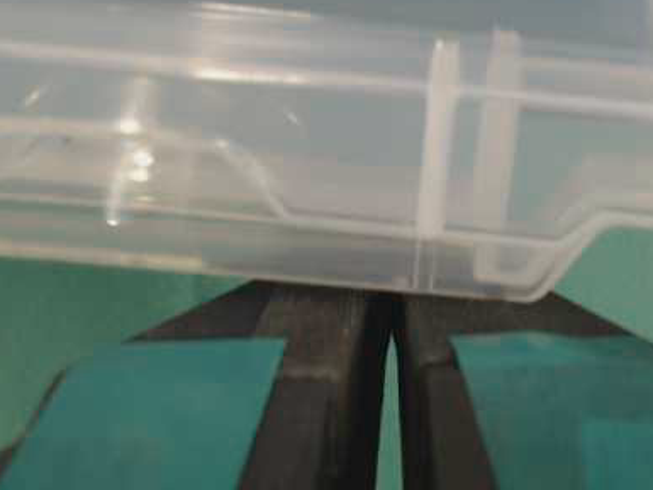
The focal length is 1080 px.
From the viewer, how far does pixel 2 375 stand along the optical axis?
31.1cm

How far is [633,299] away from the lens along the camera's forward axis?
0.283 meters

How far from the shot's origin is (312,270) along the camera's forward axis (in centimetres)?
11.7

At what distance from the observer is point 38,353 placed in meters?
0.306

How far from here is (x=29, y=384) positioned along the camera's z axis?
1.017ft
